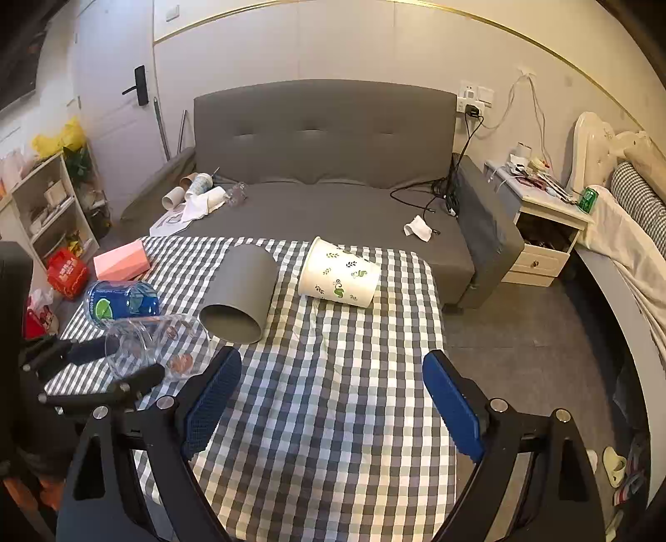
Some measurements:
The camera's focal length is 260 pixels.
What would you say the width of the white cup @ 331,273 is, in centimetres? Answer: Looks like 5.6 centimetres.
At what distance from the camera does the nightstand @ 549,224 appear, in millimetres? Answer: About 931 millimetres from the camera.
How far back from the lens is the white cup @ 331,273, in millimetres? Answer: About 273 millimetres.
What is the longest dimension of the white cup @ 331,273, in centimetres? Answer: I'd say 8.2 centimetres.
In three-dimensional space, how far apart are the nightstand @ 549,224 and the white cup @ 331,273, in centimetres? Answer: Estimated: 130.0 centimetres.
